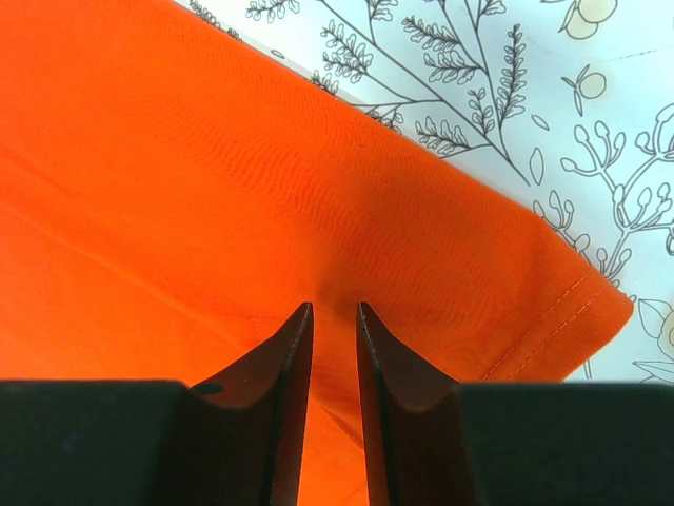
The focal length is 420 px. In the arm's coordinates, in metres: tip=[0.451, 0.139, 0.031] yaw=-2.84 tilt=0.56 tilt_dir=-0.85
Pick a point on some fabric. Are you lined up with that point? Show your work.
Fabric: pixel (191, 194)
Where the gripper would land: (341, 296)
Gap right in the picture ≈ -0.060 m
Gap up in the picture ≈ 0.036 m
Picture right, in the arm's axes = (cos(yaw), sin(yaw)) = (cos(-2.84), sin(-2.84)) = (-0.955, -0.297)
Picture up, in the arm's axes = (-sin(yaw), cos(yaw)) = (0.297, -0.955)
Move = gap right * picture right + gap up * picture up = -0.060 * (-0.955, -0.297) + 0.036 * (0.297, -0.955) = (0.068, -0.017) m
New position = tip + move = (0.451, 0.139) + (0.068, -0.017) = (0.519, 0.122) m
Distance to move = sqrt(0.068^2 + (-0.017)^2) = 0.070 m
Lined up (within 0.02 m)? 0.070 >= 0.02, so no
